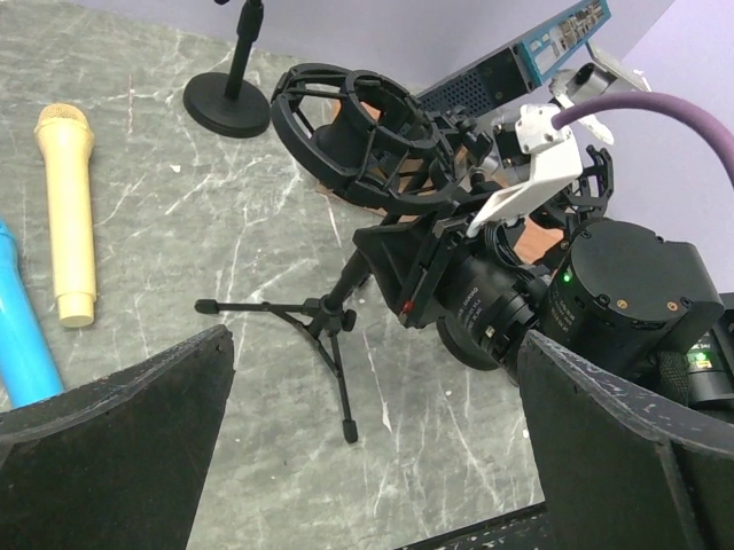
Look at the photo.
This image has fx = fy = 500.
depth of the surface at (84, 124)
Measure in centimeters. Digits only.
50.3
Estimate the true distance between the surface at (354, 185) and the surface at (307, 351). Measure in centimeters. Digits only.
32.3
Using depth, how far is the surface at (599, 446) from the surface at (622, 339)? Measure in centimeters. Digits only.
14.4
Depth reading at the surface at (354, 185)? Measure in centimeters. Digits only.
21.3
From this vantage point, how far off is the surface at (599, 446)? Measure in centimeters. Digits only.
8.6
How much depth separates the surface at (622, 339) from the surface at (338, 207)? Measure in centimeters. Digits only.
43.0
